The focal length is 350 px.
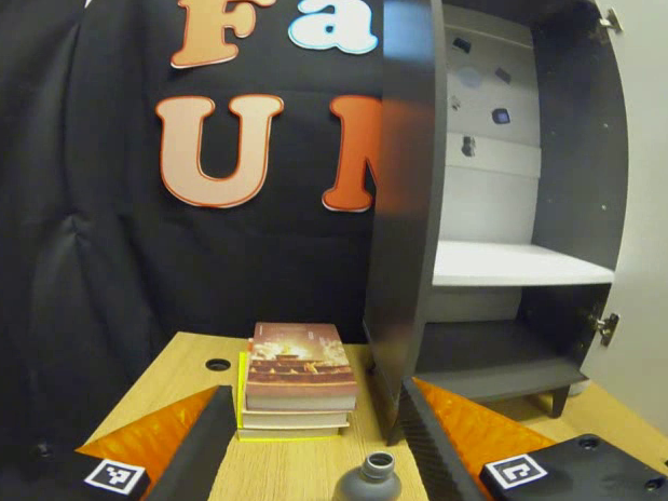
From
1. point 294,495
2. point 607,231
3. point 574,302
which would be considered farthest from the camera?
point 574,302

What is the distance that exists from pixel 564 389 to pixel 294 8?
3.810 feet

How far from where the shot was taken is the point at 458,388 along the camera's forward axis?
1.444ft

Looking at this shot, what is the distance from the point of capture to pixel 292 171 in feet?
2.576

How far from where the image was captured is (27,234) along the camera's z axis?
0.538 m

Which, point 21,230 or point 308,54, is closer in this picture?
point 21,230

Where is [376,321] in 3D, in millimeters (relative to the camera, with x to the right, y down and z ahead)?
(76, 144, 602)

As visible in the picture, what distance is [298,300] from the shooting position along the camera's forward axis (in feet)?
2.830

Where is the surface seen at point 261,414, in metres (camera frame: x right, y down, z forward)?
(-0.103, 0.279, 0.454)

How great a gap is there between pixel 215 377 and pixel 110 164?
2.180 feet

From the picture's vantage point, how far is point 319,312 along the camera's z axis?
2.850 feet

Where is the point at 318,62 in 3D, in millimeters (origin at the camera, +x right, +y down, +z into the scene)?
(-31, -528, 737)

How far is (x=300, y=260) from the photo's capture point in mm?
835

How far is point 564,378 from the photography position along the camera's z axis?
0.431m

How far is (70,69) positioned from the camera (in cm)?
59.0

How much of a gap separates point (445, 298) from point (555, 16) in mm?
769

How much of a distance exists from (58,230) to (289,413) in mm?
709

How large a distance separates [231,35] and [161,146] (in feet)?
1.269

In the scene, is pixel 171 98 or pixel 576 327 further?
pixel 171 98

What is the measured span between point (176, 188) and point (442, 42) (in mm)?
709

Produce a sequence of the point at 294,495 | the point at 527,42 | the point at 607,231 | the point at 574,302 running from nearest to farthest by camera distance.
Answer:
the point at 294,495 → the point at 607,231 → the point at 574,302 → the point at 527,42

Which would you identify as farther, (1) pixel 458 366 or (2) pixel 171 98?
(2) pixel 171 98

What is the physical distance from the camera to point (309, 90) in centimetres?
74.8
